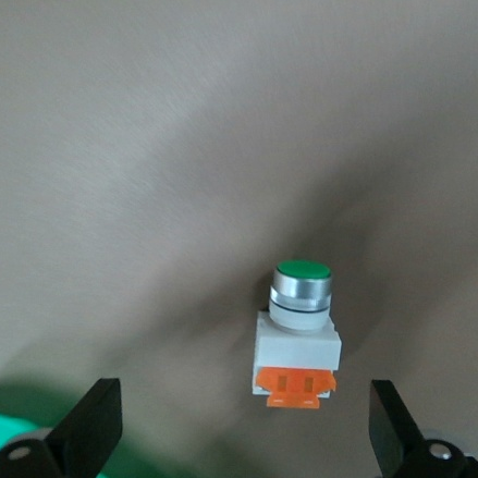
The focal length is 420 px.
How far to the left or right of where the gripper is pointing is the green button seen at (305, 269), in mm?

right by 25 millimetres

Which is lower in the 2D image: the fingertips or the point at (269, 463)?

the point at (269, 463)

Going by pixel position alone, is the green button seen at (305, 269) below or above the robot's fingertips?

above

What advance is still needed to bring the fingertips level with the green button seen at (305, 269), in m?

0.031 metres

